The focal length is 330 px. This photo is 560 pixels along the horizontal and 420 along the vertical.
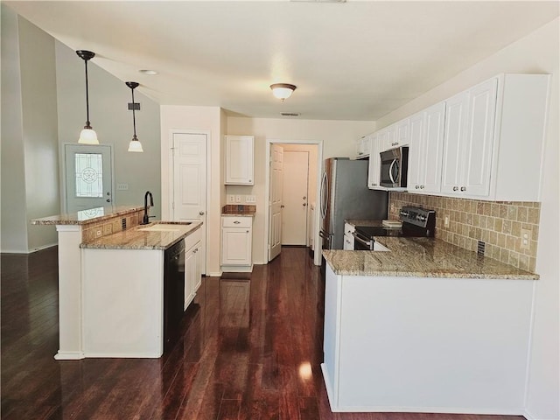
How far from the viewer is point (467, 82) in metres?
2.75

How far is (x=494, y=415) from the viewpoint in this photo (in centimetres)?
204

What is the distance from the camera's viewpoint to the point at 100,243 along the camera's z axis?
102 inches

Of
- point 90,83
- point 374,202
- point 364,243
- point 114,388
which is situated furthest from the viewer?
point 90,83

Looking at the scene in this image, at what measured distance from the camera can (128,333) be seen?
2619 millimetres

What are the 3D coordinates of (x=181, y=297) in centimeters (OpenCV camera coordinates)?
(-95, 84, 317)

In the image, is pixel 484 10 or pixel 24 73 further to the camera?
pixel 24 73

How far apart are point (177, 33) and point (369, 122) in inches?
152

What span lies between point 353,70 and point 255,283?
2.97m

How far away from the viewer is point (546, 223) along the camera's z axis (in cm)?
190

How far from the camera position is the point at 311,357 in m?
2.67

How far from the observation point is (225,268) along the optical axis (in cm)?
510

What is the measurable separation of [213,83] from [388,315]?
108 inches

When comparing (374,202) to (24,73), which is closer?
(374,202)

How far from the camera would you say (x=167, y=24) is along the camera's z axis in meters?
2.08

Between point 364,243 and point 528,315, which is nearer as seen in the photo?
point 528,315

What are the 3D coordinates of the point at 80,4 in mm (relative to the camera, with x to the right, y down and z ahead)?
(-1138, -1173, 1875)

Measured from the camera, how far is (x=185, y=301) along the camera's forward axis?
10.9 ft

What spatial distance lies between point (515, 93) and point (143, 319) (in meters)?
3.00

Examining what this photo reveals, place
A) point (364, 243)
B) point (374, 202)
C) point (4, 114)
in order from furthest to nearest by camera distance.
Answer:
point (4, 114) > point (374, 202) > point (364, 243)

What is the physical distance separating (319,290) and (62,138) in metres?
6.11

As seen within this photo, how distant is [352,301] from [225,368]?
1.17m

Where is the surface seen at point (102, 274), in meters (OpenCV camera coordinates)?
(-1.39, 0.51, 2.58)
